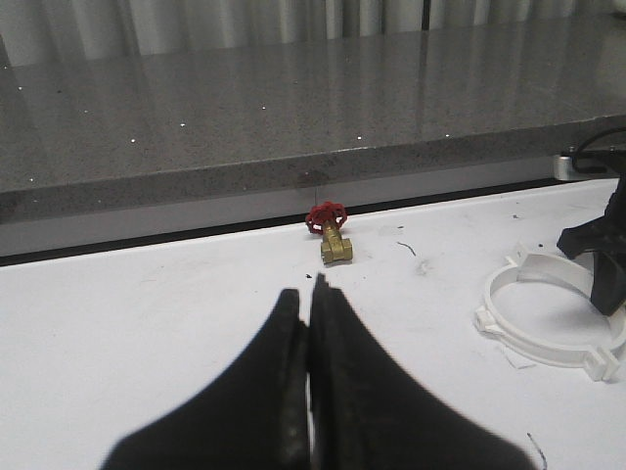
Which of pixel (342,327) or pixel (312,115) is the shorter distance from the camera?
pixel (342,327)
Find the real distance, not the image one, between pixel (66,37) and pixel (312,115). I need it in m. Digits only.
0.676
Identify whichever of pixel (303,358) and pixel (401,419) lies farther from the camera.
pixel (303,358)
